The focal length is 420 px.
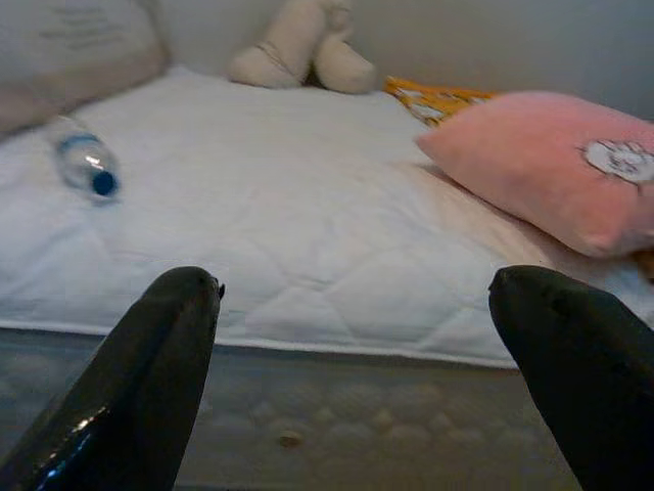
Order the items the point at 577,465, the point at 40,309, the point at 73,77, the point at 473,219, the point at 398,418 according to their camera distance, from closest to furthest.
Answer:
the point at 577,465 < the point at 40,309 < the point at 398,418 < the point at 473,219 < the point at 73,77

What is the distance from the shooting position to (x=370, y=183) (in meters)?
0.658

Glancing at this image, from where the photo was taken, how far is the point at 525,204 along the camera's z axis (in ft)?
1.775

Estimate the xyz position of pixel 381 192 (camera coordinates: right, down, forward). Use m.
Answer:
(0.083, -0.074, 0.630)

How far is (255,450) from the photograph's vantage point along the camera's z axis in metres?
0.495

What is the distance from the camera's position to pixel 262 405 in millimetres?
460

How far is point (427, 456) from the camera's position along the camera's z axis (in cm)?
50.8

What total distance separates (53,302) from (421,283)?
0.381m

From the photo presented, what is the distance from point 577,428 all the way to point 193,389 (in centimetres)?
7.2

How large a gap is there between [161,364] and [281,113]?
3.244 feet

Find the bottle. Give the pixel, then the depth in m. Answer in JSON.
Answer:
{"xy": [87, 160], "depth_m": 0.501}

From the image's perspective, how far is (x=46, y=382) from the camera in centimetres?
43.9

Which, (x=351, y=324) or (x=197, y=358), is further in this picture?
(x=351, y=324)

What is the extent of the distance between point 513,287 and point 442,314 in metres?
0.371

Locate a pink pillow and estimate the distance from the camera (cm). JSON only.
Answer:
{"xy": [558, 165], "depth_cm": 50.2}

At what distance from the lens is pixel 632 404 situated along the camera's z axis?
0.200 ft

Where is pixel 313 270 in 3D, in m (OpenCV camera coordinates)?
(-0.015, 0.032, 0.459)

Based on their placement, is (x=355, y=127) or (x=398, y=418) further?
(x=355, y=127)

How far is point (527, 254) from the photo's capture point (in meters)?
0.517
